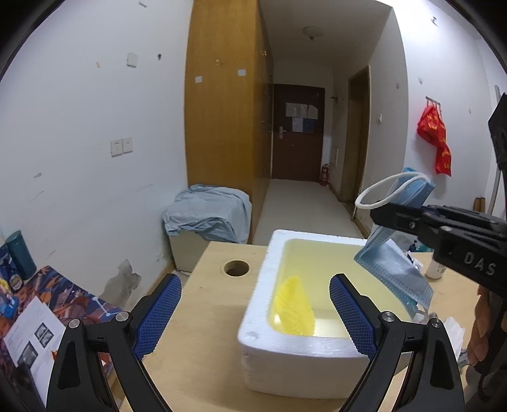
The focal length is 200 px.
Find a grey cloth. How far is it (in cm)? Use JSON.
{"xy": [219, 213], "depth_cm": 127.2}
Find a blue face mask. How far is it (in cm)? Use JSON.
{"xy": [381, 256], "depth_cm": 14.8}
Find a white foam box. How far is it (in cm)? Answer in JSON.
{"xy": [323, 365], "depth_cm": 11.6}
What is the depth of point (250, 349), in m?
0.123
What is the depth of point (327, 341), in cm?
12.0
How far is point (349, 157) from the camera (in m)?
2.608
